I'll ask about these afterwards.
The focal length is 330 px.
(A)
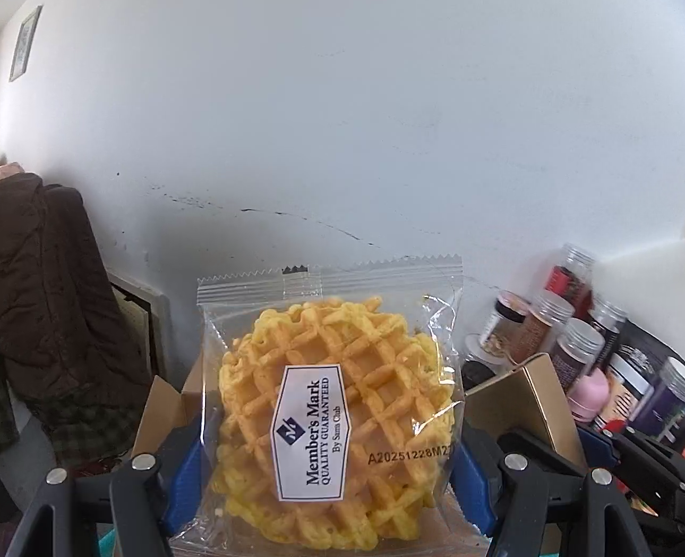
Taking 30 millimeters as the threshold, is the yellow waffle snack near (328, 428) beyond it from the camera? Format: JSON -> {"answer": true}
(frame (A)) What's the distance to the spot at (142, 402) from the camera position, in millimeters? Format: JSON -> {"answer_mm": 622}
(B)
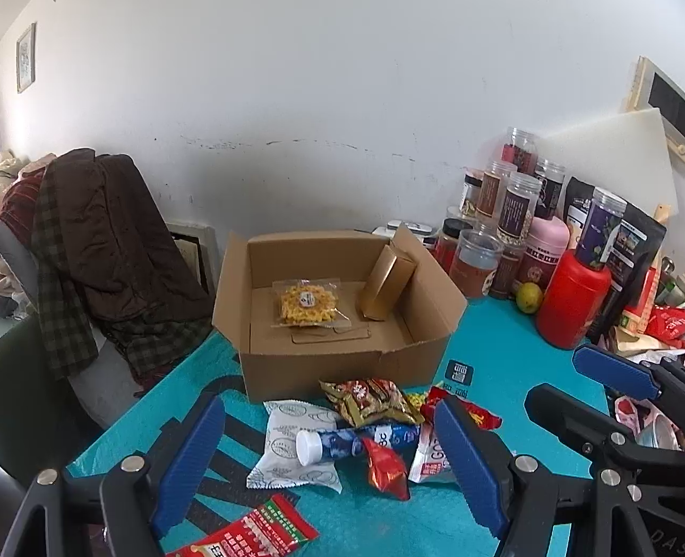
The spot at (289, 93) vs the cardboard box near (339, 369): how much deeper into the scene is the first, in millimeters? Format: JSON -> {"answer_mm": 339}
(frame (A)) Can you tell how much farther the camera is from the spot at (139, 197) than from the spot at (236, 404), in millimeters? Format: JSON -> {"answer_mm": 580}
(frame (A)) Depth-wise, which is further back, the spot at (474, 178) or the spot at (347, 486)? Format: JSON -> {"answer": "spot at (474, 178)"}
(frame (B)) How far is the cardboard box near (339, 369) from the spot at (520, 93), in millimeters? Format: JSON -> {"answer_mm": 621}
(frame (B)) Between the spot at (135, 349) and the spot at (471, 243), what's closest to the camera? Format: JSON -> {"answer": "spot at (471, 243)"}
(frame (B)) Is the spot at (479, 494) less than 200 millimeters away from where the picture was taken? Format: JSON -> {"answer": true}
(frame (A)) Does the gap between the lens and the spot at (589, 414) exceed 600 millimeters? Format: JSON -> {"answer": false}
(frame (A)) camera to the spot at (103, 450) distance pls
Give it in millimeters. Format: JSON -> {"answer_mm": 473}
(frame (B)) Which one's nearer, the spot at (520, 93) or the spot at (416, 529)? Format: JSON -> {"answer": "spot at (416, 529)"}
